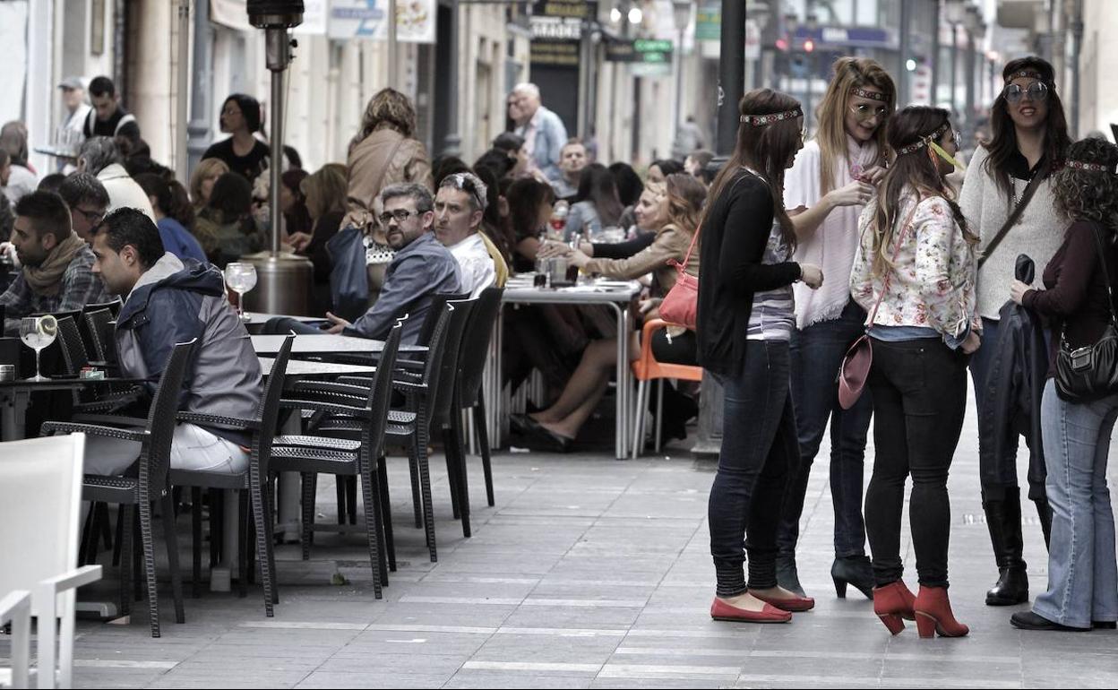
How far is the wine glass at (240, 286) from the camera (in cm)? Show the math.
Edges: (234, 262), (244, 317)
Physical size ≈ 26.5 cm
Size in the image = √((244 − 234)² + (317 − 262)²) = 56 px
Focal length ≈ 3940 px
Depth = focal length × physical size ÷ size in the image = 3940 × 26.5 ÷ 56 = 1864.5 cm
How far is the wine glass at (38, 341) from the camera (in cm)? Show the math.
Edges: (50, 314), (36, 381)
Physical size ≈ 24.4 cm
Size in the image = √((50 − 36)² + (381 − 314)²) = 68 px
Depth = focal length × physical size ÷ size in the image = 3940 × 24.4 ÷ 68 = 1413.8 cm
